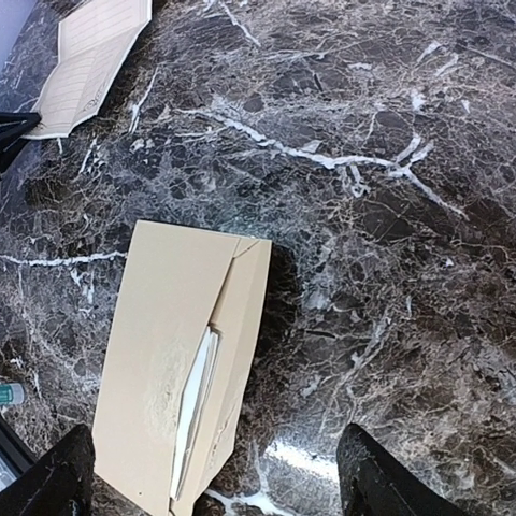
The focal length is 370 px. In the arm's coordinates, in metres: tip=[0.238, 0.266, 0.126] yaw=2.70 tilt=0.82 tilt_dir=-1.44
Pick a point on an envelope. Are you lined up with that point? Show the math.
Envelope: pixel (192, 290)
Where the gripper would land if lowered straight down: (323, 388)
Error right in the image ≈ -0.085 m
Error up in the image ≈ 0.063 m
Image right, in the arm's axes = (cos(yaw), sin(yaw)) = (cos(2.70), sin(2.70)) = (-0.904, 0.427)
Image up, in the arm's axes = (-sin(yaw), cos(yaw)) = (-0.427, -0.904)
Move = error right · image right + error up · image up = -0.085 · (-0.904, 0.427) + 0.063 · (-0.427, -0.904) = (0.050, -0.093) m
Goal = tip + move = (0.238, 0.266) + (0.050, -0.093) = (0.288, 0.173) m
Distance to move = √(0.050² + (-0.093)²) = 0.106 m
Lined up (within 0.02 m)? 0.106 ≥ 0.02, so no
